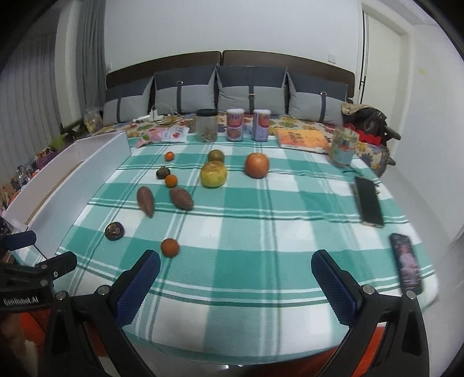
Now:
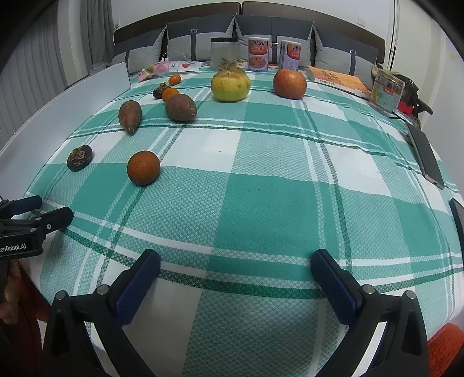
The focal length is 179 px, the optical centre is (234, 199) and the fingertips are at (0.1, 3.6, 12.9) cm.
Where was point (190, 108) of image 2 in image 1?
[189, 203]
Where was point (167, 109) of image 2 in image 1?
[171, 196]
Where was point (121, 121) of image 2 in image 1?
[142, 206]
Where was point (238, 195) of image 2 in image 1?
[222, 262]
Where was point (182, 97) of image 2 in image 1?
[183, 193]
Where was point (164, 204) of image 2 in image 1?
[185, 267]
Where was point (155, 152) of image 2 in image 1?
[172, 235]
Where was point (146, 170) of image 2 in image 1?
[173, 251]
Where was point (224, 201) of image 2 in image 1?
[215, 266]
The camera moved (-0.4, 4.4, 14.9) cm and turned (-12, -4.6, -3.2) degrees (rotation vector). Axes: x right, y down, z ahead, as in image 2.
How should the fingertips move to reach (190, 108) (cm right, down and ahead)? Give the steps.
Match in image 1: (189, 203)
Lens distortion: too large to triangulate
Estimated depth ≈ 20.1 cm
Right of the camera ≈ -5.6 cm
Down from the camera ≈ -11.5 cm
From the fingertips = (right, down, depth) - fingertips = (-5.6, -11.5, 20.1) - (0.1, 3.6, 12.9) = (-5.7, -15.1, 7.2) cm
Between the fingers? no
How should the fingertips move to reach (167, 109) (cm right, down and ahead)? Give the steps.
Match in image 1: (171, 196)
Lens distortion: too large to triangulate
Estimated depth ≈ 21.6 cm
Right of the camera ≈ -9.5 cm
Down from the camera ≈ -12.7 cm
From the fingertips = (right, down, depth) - fingertips = (-9.5, -12.7, 21.6) - (0.1, 3.6, 12.9) = (-9.6, -16.3, 8.7) cm
Between the fingers? no
